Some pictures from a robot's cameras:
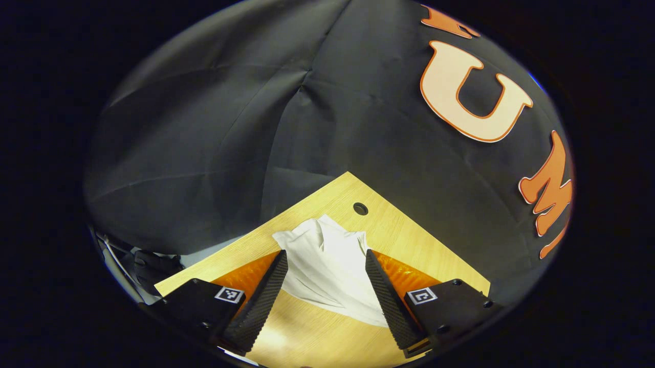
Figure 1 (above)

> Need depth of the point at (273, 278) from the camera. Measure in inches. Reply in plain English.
Roughly 3.8 inches.
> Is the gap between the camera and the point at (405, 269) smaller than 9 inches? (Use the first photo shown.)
Yep.
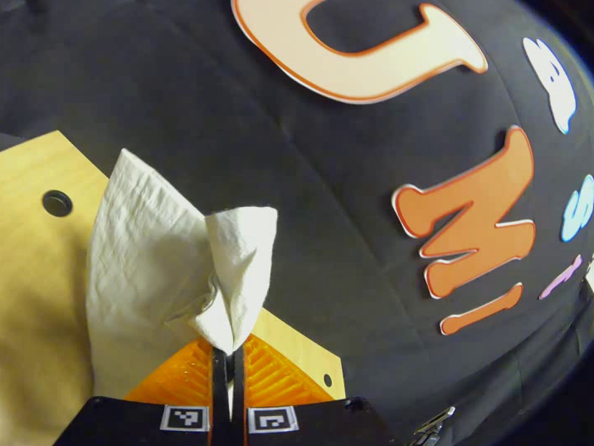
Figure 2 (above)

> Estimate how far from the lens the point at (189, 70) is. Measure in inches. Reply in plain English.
Roughly 11.9 inches.
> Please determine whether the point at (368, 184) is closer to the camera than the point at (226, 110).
Nope.
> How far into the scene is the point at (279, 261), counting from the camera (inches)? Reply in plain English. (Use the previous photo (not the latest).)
About 4.7 inches from the camera.
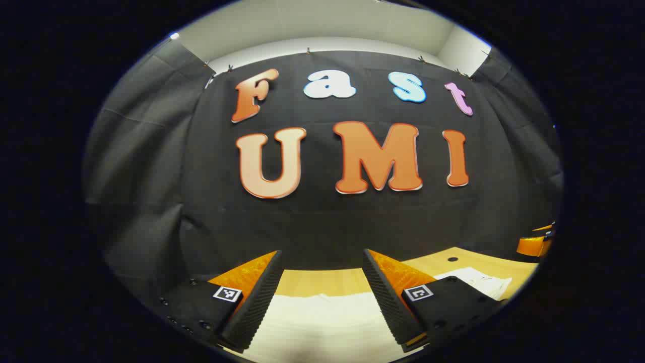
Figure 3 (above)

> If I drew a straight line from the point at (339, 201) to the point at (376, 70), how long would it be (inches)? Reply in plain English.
My estimate is 30.3 inches.
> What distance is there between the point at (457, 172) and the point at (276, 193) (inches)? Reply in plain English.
About 32.0 inches.
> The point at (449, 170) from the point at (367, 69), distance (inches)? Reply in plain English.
That's roughly 27.2 inches.
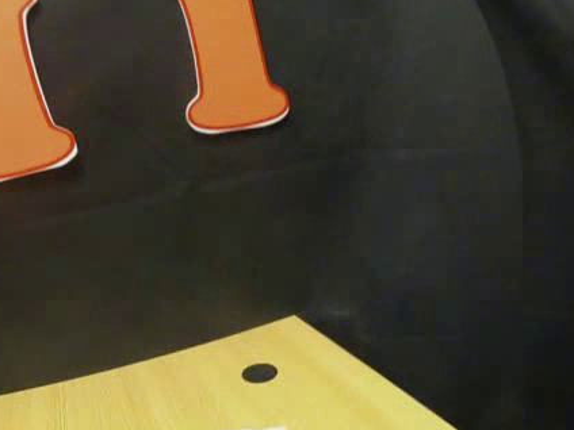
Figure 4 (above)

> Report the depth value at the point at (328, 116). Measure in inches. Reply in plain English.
Approximately 29.3 inches.
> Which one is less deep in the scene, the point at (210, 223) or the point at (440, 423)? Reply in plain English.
Pretty sure it's the point at (440, 423).
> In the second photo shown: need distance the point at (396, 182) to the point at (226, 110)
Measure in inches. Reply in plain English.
About 11.4 inches apart.
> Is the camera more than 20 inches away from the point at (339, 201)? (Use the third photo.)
Yep.
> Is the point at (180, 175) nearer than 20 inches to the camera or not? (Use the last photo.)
Nope.
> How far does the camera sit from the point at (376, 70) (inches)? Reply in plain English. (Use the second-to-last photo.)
Close to 23.4 inches.
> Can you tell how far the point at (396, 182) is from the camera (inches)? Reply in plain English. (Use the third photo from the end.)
Roughly 16.0 inches.
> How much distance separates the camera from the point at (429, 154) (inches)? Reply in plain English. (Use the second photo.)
Maybe 14.5 inches.
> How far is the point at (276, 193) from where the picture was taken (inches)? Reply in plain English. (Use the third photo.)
I'd say 25.6 inches.
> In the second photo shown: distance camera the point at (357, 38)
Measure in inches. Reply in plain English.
The point at (357, 38) sits about 10.6 inches away.
